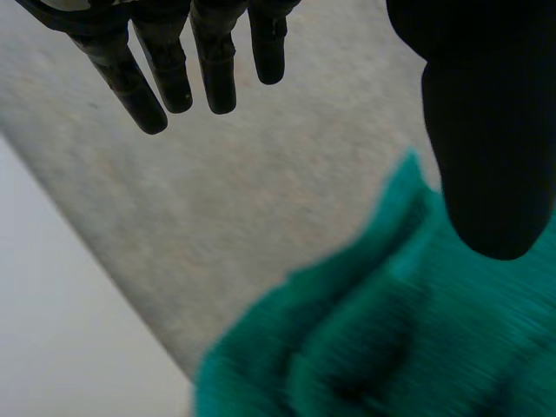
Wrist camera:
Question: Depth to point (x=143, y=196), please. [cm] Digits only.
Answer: 48.4

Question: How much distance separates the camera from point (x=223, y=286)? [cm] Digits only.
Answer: 50.7

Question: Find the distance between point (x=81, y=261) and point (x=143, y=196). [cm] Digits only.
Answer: 12.1

